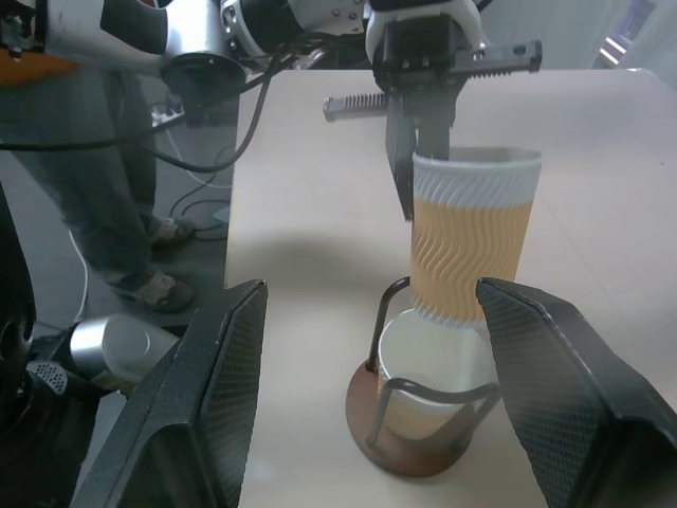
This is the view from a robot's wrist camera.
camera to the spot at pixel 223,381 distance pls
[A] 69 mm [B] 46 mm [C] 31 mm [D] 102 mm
A
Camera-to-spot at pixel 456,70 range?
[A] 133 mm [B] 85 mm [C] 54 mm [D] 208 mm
D
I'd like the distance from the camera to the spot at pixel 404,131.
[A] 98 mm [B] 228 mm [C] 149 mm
B
